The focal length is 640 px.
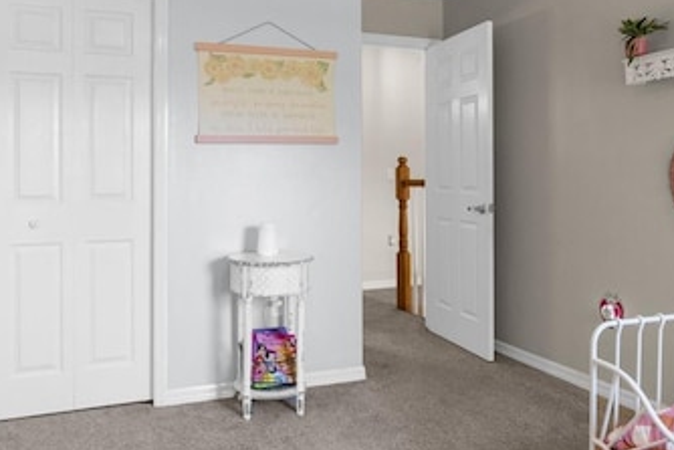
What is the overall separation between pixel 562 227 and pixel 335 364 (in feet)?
4.79

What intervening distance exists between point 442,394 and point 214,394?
116 cm

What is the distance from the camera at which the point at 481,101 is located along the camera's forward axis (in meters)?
3.80

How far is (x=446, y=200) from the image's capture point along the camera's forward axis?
425 centimetres

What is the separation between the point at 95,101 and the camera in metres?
3.03

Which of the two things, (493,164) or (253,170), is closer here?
(253,170)

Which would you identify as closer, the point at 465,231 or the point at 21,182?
the point at 21,182

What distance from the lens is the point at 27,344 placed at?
119 inches

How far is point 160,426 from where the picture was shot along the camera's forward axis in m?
2.93

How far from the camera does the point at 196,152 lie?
10.4ft

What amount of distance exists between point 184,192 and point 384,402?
4.73ft

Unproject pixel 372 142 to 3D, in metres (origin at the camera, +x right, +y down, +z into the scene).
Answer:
(0.35, -0.84, 6.35)

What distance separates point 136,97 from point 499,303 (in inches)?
98.9

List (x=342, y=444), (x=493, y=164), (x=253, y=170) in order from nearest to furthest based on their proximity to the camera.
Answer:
(x=342, y=444), (x=253, y=170), (x=493, y=164)

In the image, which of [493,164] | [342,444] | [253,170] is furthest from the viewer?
[493,164]

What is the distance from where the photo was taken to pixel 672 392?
9.52 ft

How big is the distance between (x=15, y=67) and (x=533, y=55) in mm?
2768

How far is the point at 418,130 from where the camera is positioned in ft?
21.6

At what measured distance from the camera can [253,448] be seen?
271 centimetres

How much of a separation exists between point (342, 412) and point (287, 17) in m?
2.02

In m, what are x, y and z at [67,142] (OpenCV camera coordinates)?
(-1.28, -0.40, 2.99)

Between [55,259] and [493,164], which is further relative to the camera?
[493,164]

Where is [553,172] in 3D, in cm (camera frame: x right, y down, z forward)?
(122, -30, 360)
